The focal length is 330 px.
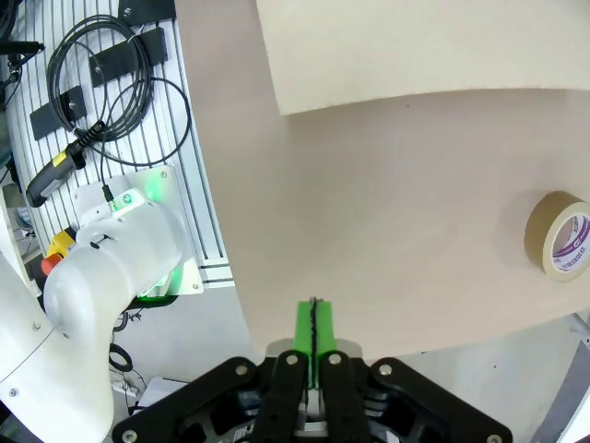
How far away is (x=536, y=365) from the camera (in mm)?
1527

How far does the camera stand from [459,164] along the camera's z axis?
1.112 ft

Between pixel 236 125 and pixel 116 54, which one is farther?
pixel 116 54

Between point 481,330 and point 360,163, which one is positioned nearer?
point 360,163

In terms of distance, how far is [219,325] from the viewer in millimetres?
1520

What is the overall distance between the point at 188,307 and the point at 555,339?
2.09 meters

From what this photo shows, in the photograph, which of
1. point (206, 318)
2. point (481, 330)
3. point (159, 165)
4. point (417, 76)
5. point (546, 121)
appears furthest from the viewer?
point (206, 318)

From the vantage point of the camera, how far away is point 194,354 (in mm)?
1606

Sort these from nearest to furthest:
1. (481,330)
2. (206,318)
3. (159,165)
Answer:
(481,330) < (159,165) < (206,318)

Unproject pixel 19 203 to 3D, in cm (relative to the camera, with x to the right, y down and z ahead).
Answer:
(-63.1, -6.1, 56.2)

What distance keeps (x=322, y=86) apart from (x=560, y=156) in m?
0.34

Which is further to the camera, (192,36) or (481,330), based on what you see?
(481,330)

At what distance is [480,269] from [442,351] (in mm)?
1369

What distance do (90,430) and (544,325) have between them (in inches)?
79.96

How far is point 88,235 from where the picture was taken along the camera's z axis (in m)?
0.42

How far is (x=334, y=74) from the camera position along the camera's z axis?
8.72 inches

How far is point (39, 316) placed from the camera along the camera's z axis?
0.25 metres

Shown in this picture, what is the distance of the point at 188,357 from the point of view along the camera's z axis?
1.62 meters

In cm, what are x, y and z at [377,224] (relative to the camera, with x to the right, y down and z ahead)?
(9.5, -0.6, 37.2)

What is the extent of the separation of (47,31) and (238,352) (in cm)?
153.5

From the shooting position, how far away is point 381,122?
0.33 meters

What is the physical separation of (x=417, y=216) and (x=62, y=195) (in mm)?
649

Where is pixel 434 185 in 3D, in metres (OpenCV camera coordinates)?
(0.159, -0.052, 0.350)
